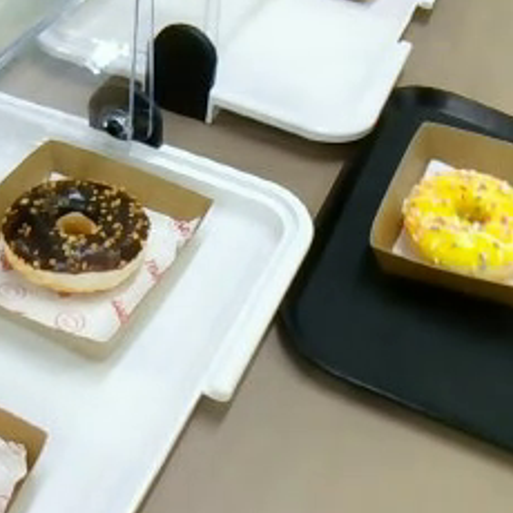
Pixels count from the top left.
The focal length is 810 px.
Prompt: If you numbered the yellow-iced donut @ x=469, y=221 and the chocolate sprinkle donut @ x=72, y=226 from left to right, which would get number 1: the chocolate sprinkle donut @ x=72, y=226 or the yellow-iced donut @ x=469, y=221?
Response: The chocolate sprinkle donut

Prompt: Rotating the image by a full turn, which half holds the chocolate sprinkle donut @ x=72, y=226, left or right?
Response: Left

